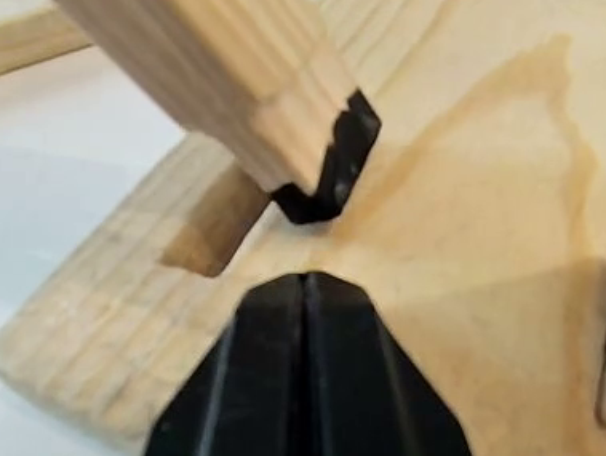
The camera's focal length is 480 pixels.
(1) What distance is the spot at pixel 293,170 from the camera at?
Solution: 105 millimeters.
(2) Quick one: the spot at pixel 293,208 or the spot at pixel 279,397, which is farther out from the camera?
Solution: The spot at pixel 293,208.
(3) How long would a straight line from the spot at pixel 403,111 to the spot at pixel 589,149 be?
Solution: 45 millimeters.
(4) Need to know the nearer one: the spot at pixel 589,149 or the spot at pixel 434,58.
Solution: The spot at pixel 589,149.
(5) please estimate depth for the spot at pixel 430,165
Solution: 122 millimeters.
